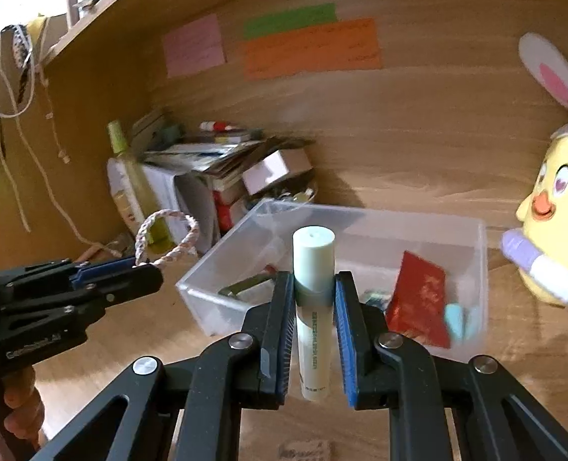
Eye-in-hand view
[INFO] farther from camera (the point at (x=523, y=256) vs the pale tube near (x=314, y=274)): point at (x=523, y=256)
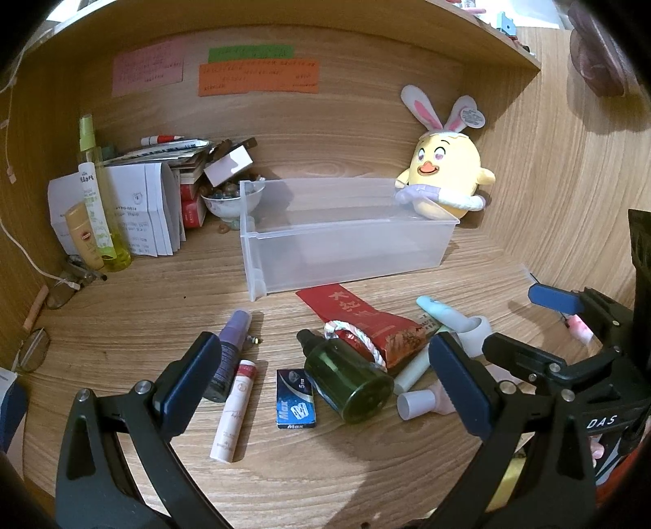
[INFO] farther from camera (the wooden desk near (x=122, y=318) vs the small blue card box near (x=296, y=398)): wooden desk
